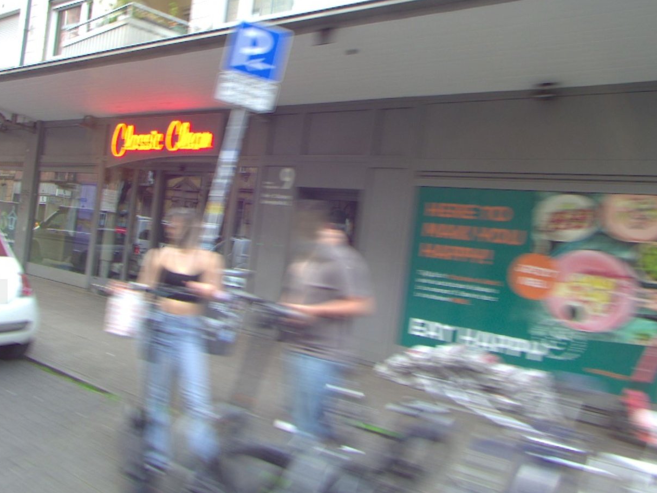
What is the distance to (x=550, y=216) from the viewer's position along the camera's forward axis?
19.7ft

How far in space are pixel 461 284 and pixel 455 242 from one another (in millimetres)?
474

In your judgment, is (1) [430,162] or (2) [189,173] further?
(2) [189,173]

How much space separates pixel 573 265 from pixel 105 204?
27.7 feet

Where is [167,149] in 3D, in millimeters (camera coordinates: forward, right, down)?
(9239, -2840, -1632)

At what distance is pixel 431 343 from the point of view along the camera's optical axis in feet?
21.6

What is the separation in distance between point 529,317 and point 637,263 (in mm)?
1139

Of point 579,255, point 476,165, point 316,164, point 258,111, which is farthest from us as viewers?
point 316,164

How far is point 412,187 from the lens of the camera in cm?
680

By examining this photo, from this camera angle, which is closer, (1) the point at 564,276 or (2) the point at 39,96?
(1) the point at 564,276

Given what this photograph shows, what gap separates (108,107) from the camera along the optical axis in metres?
9.59

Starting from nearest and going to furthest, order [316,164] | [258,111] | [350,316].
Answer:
[350,316] < [258,111] < [316,164]

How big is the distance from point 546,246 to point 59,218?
10.7m

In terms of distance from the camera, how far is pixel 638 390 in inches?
200

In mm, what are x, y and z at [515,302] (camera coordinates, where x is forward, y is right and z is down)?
(6106, 2076, 599)

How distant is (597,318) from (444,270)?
1669 millimetres

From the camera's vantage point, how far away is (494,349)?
6177 mm

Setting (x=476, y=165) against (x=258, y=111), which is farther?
(x=476, y=165)

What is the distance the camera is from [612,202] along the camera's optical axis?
18.8 ft

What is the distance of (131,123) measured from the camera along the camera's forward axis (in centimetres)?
981

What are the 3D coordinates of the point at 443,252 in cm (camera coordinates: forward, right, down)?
(659, 138, 7)

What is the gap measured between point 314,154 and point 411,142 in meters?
1.49

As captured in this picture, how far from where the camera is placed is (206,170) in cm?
948
